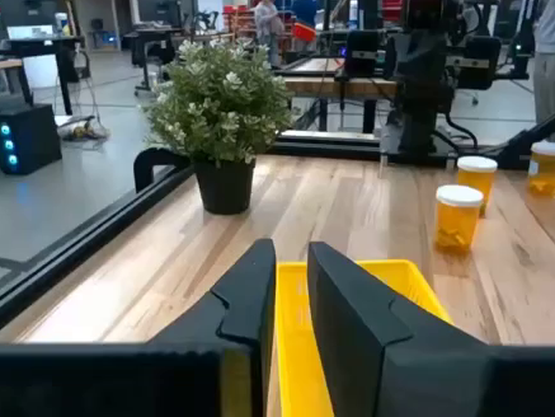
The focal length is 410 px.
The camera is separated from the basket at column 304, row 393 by 11.2 in.
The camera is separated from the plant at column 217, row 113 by 18.4 in.
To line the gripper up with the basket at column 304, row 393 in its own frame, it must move 6.8 in down.
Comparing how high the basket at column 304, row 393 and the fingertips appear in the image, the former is lower.
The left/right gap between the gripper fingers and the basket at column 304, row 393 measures 0.8 in right.
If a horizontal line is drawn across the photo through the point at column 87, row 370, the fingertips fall above it.
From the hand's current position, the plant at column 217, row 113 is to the left.
